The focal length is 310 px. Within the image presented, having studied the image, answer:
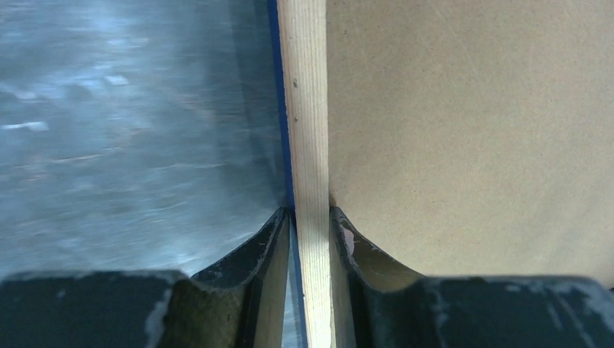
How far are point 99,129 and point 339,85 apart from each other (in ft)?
0.288

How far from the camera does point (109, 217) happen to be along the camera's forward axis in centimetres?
12.7

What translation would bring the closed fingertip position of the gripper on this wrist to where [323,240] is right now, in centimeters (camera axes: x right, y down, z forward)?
(0.7, 1.4, 0.5)

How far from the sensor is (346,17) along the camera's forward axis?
11.0cm

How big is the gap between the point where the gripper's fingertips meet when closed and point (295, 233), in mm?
11

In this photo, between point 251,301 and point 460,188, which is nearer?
point 251,301

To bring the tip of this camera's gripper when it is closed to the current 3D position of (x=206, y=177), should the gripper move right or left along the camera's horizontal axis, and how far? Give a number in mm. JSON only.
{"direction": "left", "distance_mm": 42}

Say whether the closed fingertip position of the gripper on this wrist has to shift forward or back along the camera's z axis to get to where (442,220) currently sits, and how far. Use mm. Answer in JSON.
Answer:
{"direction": "forward", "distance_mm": 36}

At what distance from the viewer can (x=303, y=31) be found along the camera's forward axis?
0.342 ft

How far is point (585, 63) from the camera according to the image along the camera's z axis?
0.509ft

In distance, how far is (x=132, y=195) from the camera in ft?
0.408

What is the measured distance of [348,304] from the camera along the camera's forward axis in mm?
72

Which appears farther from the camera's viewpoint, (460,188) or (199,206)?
(460,188)

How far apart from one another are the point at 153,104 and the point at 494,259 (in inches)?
9.39

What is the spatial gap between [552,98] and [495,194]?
60 mm

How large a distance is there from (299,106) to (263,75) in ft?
0.056

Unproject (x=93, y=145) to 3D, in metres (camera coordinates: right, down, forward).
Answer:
(-0.077, -0.010, 0.109)

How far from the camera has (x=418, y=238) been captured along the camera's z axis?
0.615ft

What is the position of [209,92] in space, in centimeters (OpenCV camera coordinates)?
(-3.6, -2.9, 11.1)

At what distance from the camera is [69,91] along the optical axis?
0.323ft

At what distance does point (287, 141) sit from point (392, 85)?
0.050m

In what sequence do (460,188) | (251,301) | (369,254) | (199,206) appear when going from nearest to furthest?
1. (251,301)
2. (369,254)
3. (199,206)
4. (460,188)

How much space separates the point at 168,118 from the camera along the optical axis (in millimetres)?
111

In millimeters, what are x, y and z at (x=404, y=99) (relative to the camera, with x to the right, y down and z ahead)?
(40, -33, 136)

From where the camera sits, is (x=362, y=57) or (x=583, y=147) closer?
(x=362, y=57)

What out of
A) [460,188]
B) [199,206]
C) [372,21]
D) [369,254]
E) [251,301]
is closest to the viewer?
[251,301]

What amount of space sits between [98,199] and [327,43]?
106 mm
